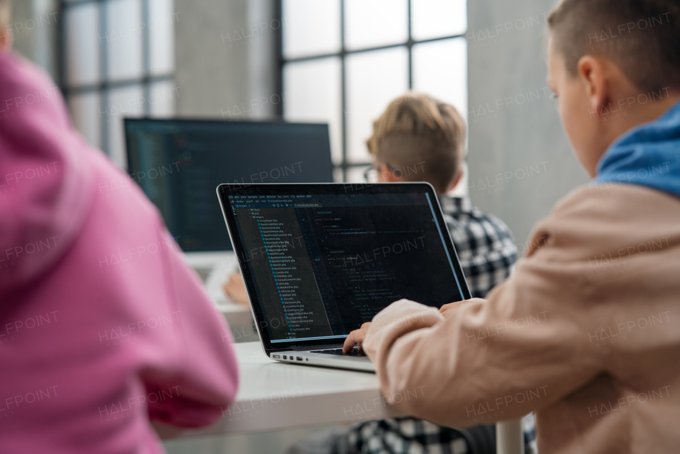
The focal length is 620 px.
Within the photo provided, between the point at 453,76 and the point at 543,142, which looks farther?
the point at 453,76

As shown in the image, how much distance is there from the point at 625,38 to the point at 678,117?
0.12 metres

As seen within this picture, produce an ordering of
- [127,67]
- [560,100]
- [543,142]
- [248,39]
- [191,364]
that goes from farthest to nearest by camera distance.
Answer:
[127,67], [248,39], [543,142], [560,100], [191,364]

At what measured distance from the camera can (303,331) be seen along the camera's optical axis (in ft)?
2.83

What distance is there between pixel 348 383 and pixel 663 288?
13.7 inches

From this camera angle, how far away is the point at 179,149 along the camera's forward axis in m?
1.77

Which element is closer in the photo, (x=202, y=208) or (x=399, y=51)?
(x=202, y=208)

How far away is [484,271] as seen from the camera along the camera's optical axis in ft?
4.66

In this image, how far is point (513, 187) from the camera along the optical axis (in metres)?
2.20

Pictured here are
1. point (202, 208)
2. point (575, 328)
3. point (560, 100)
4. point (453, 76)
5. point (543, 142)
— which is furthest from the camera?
point (453, 76)

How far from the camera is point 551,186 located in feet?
6.92

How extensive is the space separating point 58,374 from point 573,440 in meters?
0.51

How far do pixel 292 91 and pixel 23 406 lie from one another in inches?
117

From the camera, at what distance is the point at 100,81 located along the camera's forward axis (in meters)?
4.17

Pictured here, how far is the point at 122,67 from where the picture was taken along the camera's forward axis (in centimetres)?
405

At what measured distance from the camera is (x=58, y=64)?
434 cm

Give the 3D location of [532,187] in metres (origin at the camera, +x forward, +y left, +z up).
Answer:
(2.15, -0.66, 0.14)

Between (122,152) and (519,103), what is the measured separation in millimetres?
2756

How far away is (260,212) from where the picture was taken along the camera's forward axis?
2.95 ft

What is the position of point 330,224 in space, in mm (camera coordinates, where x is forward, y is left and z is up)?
(936, 15, 4)

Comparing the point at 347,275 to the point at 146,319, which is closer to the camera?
the point at 146,319

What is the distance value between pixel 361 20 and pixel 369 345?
2488 millimetres

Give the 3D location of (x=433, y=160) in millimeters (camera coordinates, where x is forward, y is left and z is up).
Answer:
(1601, -241, 171)
